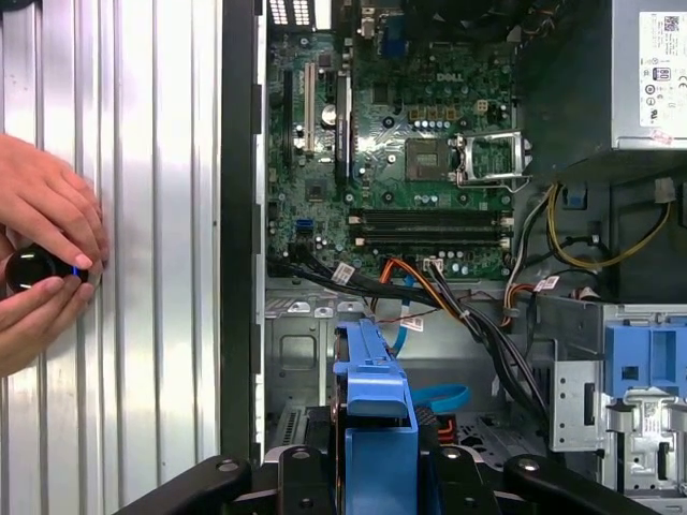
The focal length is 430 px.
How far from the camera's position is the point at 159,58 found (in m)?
0.438

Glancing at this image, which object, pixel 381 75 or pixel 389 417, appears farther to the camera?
pixel 381 75

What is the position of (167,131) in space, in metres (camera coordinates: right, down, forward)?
(-0.179, -0.136, 0.438)

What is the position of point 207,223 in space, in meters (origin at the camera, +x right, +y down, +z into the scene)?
(-0.137, -0.040, 0.439)

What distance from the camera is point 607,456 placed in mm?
286

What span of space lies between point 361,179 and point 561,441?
0.277 meters

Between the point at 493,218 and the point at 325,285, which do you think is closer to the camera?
the point at 325,285

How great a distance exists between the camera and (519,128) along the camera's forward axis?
42.5 centimetres

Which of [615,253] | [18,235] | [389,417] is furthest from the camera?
[615,253]

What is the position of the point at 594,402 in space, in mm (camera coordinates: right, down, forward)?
(169, 94, 282)

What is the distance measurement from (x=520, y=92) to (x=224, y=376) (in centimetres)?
38.6

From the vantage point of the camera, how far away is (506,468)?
11.1 centimetres

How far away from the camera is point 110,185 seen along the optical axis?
43.7 centimetres

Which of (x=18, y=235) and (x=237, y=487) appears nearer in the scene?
(x=237, y=487)

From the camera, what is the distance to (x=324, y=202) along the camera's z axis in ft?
1.386

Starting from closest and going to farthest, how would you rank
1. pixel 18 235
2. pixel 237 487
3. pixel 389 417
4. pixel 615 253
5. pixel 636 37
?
pixel 237 487 < pixel 389 417 < pixel 636 37 < pixel 18 235 < pixel 615 253

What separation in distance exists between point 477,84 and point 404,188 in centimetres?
12.9

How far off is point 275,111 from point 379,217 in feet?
0.483

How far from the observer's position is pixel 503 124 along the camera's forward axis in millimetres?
425

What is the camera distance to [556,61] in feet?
1.171

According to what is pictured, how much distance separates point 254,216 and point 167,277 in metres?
0.214

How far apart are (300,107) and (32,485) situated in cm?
47.2

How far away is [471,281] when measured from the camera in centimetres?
43.3
